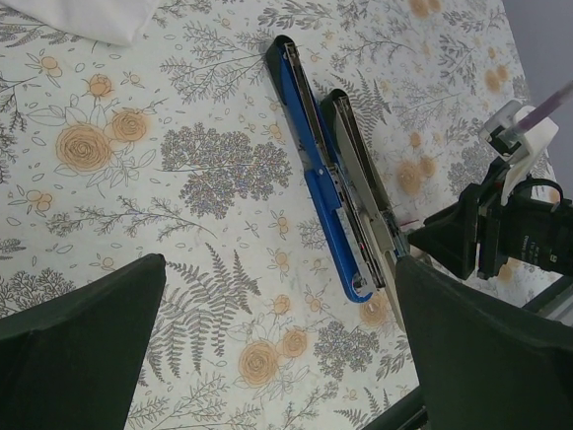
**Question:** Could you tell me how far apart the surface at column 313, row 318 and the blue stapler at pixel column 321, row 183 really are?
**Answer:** 13.6 centimeters.

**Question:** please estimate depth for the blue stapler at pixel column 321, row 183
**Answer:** 39.7 centimeters.

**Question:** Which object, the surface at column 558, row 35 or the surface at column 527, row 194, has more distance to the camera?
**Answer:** The surface at column 558, row 35.

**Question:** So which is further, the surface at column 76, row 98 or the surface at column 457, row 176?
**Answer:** The surface at column 457, row 176.

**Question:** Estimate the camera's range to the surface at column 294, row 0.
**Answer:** 43.5 centimeters.

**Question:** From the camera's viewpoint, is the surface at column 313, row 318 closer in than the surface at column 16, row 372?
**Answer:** Nope.

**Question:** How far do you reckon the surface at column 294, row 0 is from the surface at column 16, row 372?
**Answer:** 46.1 centimeters.

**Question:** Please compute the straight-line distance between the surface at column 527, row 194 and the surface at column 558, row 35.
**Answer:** 51.5 centimeters.

